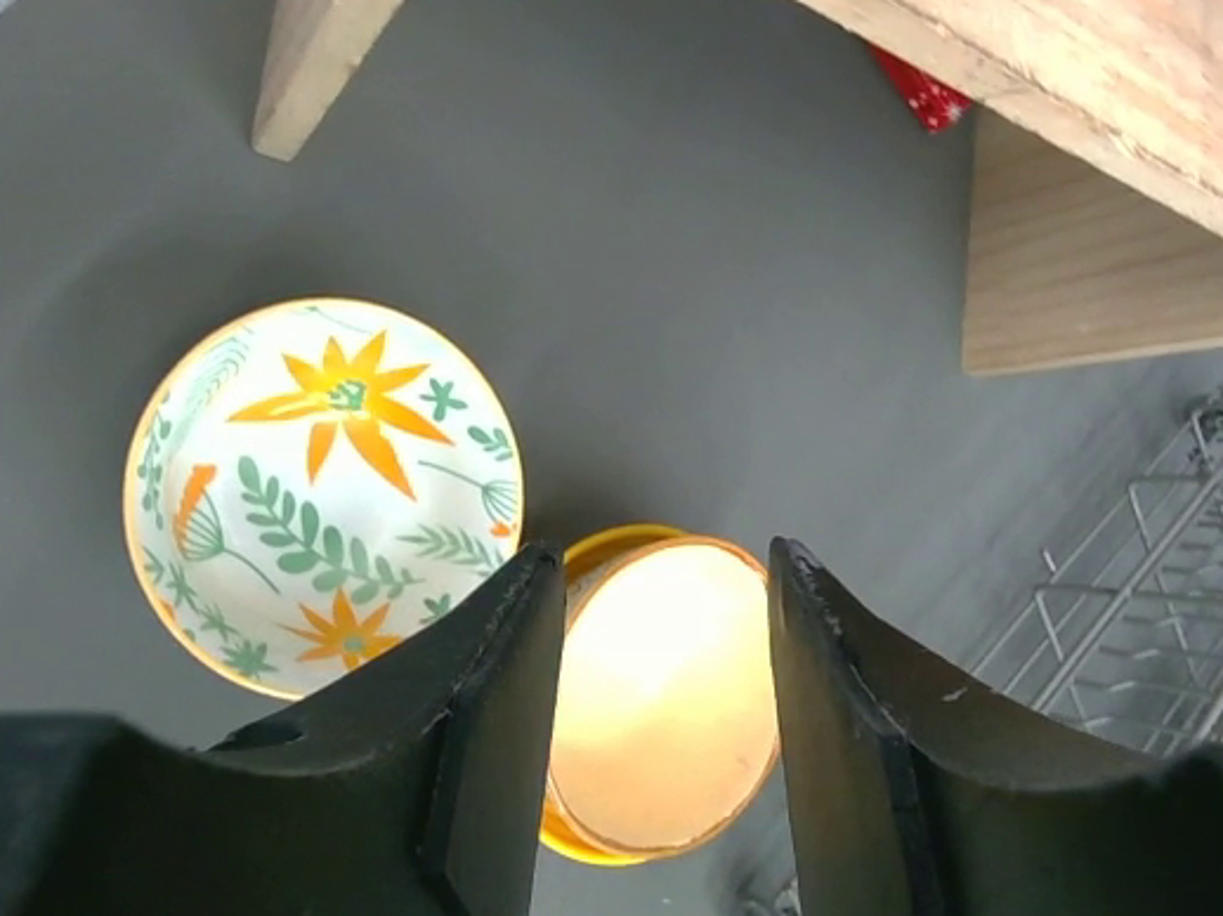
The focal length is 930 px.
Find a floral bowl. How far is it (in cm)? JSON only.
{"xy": [326, 480], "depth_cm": 31.9}
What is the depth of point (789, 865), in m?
0.45
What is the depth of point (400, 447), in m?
0.33
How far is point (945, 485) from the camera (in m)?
0.52
